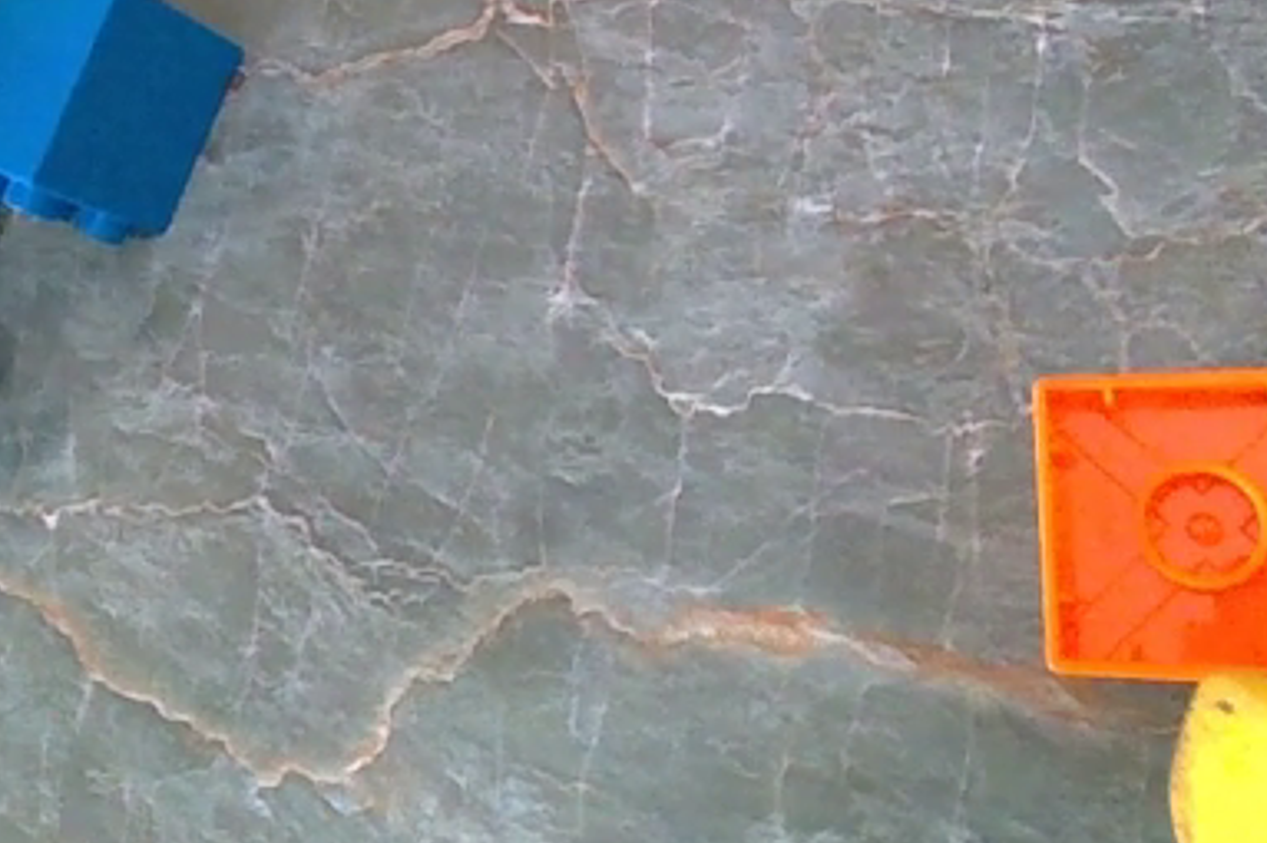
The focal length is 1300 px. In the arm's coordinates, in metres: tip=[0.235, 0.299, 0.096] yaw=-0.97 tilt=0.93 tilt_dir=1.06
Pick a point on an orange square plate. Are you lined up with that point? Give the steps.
Orange square plate: pixel (1209, 520)
Going straight down, the gripper lands at: (856, 728)
Offset right in the image ≈ 0.043 m
Offset up in the image ≈ 0.020 m
Image right, in the arm's axes = (cos(yaw), sin(yaw)) = (cos(-0.97), sin(-0.97)) = (0.565, -0.825)
Image up, in the arm's axes = (-sin(yaw), cos(yaw)) = (0.825, 0.565)
Move = offset right × image right + offset up × image up = 0.043 × (0.565, -0.825) + 0.020 × (0.825, 0.565) = (0.041, -0.024) m
New position = tip + move = (0.235, 0.299) + (0.041, -0.024) = (0.276, 0.275) m
Distance to move = √(0.041² + (-0.024)²) = 0.048 m
Lined up (within 0.02 m)? 0.048 ≥ 0.02, so no
